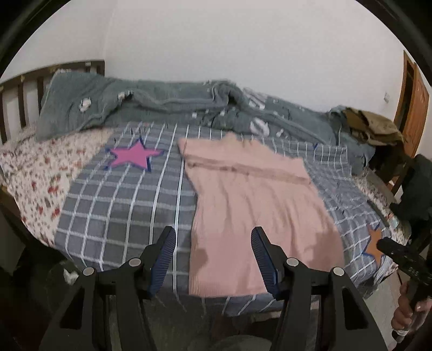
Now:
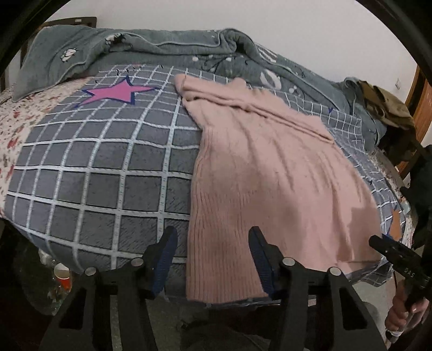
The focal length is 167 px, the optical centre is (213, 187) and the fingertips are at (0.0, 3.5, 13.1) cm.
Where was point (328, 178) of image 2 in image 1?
[288, 221]
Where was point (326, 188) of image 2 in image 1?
[285, 229]
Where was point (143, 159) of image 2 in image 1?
[162, 217]
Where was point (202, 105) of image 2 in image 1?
[198, 173]
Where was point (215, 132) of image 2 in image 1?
[205, 197]
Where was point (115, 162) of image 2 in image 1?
[146, 218]
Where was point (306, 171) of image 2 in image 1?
[269, 218]
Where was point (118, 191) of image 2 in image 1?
[149, 236]
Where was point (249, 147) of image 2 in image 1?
[228, 206]
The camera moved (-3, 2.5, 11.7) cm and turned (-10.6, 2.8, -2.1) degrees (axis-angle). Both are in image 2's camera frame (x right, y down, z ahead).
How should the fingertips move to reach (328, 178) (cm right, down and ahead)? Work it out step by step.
Same point in image 1: (288, 221)
Lens distortion: too large to triangulate
Depth by eye ~ 19.5 cm
Right of the camera ~ 16.3 cm
Down from the camera ~ -1.3 cm
From the fingertips = (right, down, depth) - fingertips = (16.3, -1.3, 19.5) - (0.0, 3.5, 13.1) = (16.3, -4.8, 6.4) cm
Between the fingers? no
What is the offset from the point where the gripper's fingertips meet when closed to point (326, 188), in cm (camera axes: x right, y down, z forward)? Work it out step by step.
Same point in image 1: (285, 229)
Lens distortion: too large to triangulate
Depth by eye ~ 18.6 cm
Right of the camera ~ 15.1 cm
Down from the camera ~ 0.0 cm
From the fingertips = (right, down, depth) - fingertips = (15.1, 0.0, 18.6) - (0.0, 3.5, 13.1) = (15.1, -3.5, 5.5) cm
Between the fingers? no
